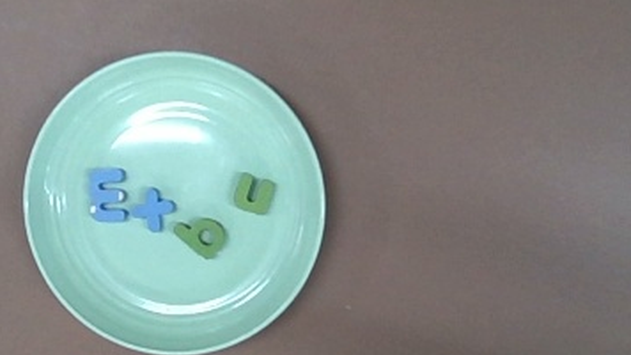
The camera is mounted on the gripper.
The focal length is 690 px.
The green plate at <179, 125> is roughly 0.196 m across.
